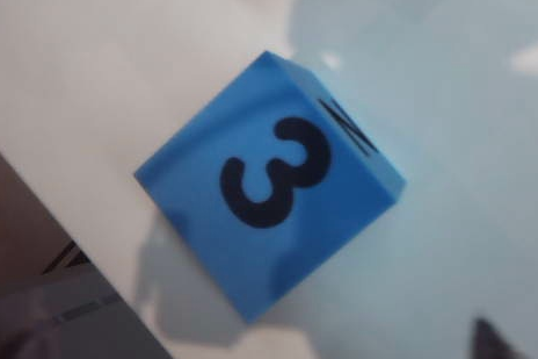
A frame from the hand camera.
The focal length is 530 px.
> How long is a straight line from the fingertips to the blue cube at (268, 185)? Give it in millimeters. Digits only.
44
